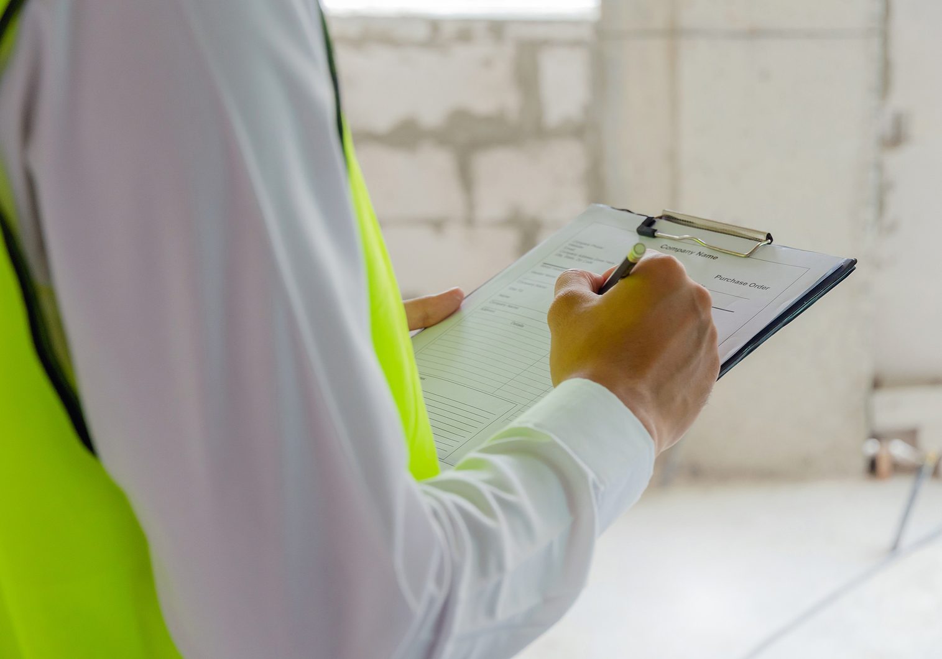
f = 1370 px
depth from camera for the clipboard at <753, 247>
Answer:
~90.0 cm.
